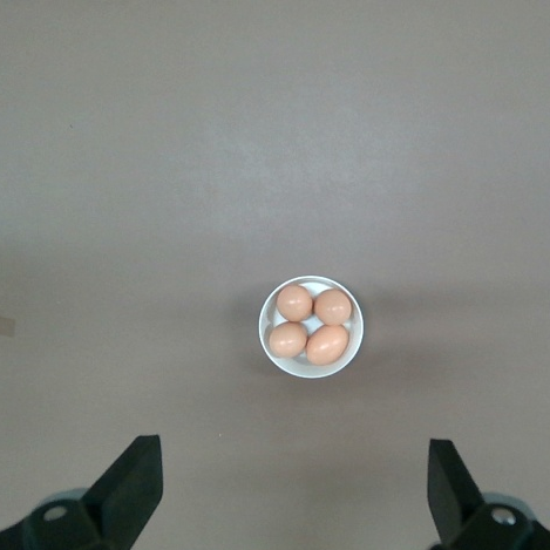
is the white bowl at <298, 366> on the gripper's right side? Nope.
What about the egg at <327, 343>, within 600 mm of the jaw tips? Yep.
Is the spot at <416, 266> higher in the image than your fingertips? Yep.
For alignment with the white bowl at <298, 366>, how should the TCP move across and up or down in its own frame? Left 22 mm / down 81 mm.
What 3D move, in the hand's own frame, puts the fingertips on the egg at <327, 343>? Right 13 mm / down 49 mm / forward 349 mm.
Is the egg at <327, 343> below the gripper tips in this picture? Nope.
